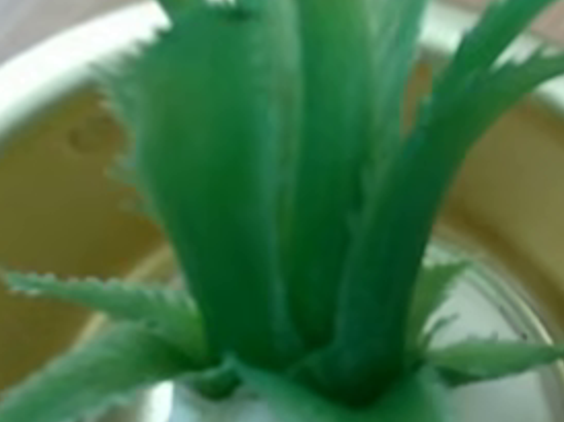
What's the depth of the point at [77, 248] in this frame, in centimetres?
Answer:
17.2
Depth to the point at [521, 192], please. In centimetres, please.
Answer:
15.5
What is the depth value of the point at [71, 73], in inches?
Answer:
5.5
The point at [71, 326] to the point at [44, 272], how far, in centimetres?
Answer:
1.8
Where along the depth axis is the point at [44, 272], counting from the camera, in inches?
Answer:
6.7
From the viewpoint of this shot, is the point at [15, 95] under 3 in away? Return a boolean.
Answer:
False
